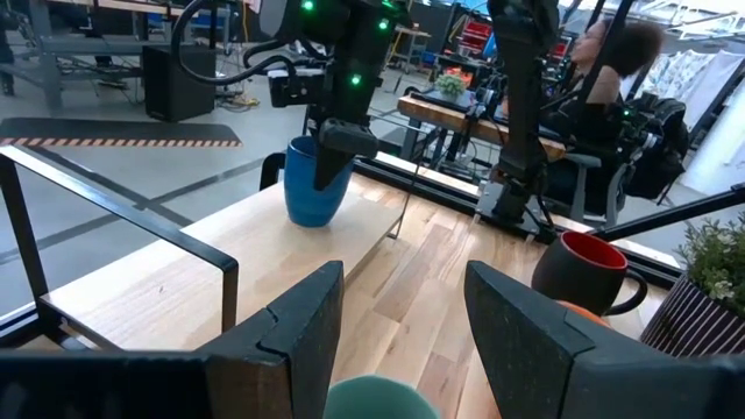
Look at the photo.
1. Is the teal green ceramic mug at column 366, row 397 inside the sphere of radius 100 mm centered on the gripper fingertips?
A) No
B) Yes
A) No
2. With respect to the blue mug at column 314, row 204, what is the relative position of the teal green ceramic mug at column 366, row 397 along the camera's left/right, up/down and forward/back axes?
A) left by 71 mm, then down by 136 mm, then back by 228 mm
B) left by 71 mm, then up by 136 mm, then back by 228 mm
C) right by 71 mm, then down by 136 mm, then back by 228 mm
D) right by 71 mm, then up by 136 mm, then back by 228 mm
C) right by 71 mm, then down by 136 mm, then back by 228 mm
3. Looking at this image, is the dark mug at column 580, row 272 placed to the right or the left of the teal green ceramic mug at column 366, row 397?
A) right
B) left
A) right
